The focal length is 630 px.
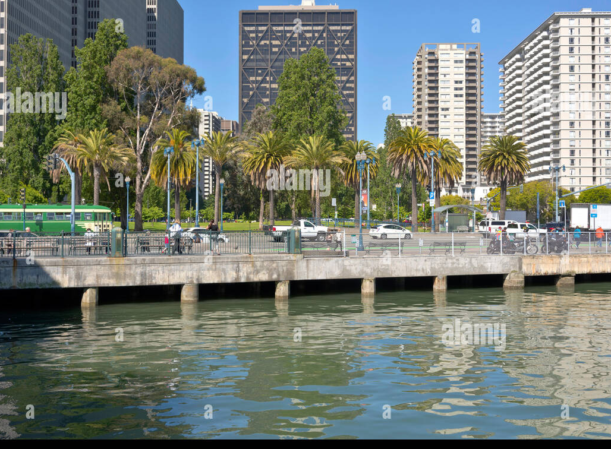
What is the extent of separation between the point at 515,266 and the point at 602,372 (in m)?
19.1

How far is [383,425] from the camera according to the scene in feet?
39.6

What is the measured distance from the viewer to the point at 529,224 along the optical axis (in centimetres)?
6209

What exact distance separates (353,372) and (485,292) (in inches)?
781

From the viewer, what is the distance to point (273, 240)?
3273cm

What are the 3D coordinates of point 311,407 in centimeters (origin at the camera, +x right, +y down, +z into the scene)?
(13, 383, 1332)

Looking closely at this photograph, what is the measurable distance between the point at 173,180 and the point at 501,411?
6384cm

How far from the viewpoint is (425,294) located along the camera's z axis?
111 ft

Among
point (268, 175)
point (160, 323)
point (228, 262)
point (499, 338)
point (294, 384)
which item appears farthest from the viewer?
point (268, 175)

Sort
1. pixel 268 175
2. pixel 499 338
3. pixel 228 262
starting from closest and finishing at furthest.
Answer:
pixel 499 338
pixel 228 262
pixel 268 175

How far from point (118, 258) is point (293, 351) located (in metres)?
12.4

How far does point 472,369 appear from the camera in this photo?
1667 centimetres

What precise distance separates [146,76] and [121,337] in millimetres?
55442

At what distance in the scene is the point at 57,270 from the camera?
2722 centimetres

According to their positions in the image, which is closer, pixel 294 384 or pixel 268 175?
pixel 294 384

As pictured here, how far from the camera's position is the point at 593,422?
12.2 metres

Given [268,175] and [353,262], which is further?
[268,175]

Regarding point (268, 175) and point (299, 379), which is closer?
point (299, 379)

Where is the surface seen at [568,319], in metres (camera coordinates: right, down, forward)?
(10.44, 3.76, 25.21)

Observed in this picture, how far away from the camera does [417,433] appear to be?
456 inches

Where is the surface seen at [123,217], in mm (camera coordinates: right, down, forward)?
(-22549, -855, 77877)

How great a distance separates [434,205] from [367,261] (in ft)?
144

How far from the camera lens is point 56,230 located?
55.6 meters
